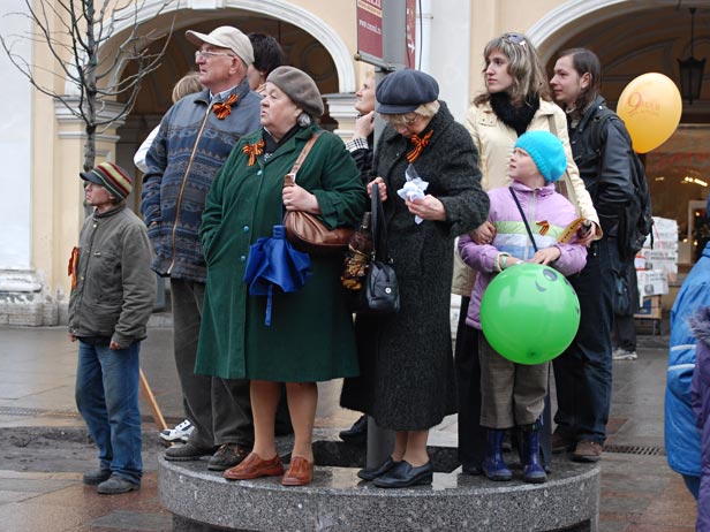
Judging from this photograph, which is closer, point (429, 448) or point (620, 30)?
point (429, 448)

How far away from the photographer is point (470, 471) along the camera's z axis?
5486 mm

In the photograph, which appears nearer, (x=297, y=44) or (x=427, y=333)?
(x=427, y=333)

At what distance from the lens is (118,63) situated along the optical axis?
41.2 feet

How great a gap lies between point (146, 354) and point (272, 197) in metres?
8.81

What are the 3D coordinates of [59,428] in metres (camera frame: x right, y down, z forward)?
(-2.01, 1.11, 9.00)

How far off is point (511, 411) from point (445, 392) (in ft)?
1.01

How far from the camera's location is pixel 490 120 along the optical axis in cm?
583

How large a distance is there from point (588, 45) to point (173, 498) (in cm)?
1454

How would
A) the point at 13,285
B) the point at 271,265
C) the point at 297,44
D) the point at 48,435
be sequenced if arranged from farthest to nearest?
the point at 297,44 → the point at 13,285 → the point at 48,435 → the point at 271,265

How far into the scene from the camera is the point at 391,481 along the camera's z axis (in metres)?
5.13

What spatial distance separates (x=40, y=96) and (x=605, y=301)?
39.1ft

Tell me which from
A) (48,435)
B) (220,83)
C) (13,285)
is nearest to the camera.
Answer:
(220,83)

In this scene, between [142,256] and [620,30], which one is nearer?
[142,256]

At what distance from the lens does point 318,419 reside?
915 centimetres

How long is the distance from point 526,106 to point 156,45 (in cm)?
1493

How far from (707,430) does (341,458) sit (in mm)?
2582

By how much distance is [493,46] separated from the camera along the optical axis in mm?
5740

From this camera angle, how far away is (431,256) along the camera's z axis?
5223 mm

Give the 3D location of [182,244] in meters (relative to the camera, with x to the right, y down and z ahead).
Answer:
(-0.76, -0.09, 5.83)

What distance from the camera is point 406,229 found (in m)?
5.23

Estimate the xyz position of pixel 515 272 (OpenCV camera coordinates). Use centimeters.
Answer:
(61, 2, 503)

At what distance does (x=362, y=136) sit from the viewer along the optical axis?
596 centimetres
